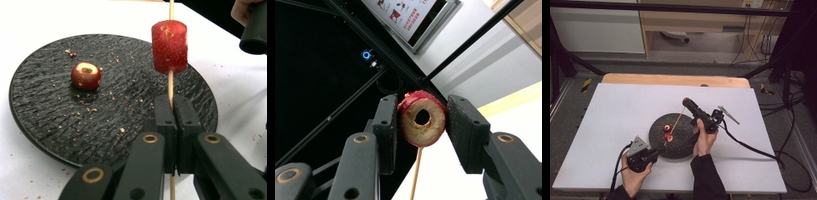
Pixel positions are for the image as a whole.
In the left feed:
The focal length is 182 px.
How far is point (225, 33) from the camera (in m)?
0.47
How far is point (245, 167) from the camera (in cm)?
5.5
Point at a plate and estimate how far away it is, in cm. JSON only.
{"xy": [37, 112], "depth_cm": 14.6}
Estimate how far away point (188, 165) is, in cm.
8.0
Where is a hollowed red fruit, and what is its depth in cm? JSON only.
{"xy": [86, 76], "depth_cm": 18.1}
